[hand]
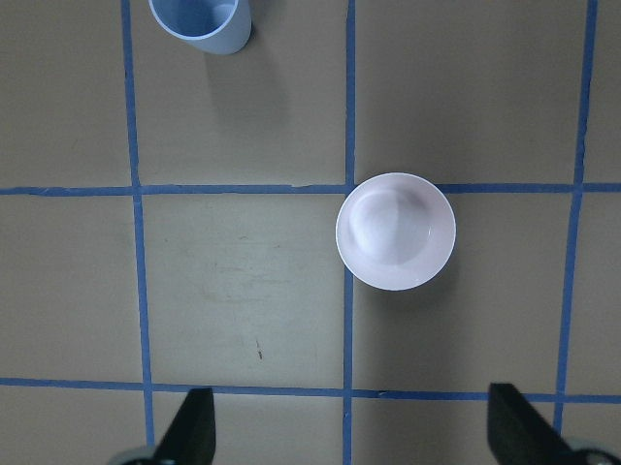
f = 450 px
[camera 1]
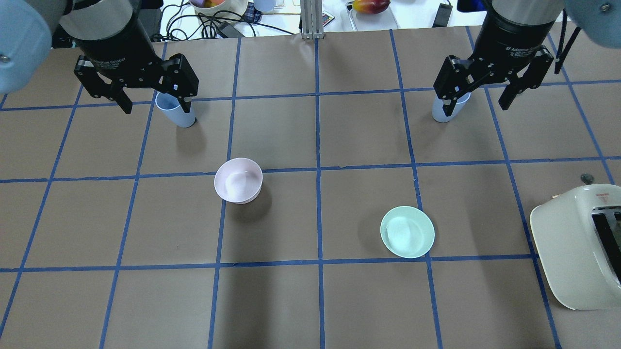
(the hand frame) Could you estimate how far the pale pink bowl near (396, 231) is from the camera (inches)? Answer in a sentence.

Its depth is about 19.3in.

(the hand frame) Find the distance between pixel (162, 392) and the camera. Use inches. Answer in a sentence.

It's roughly 21.6in from the lens.

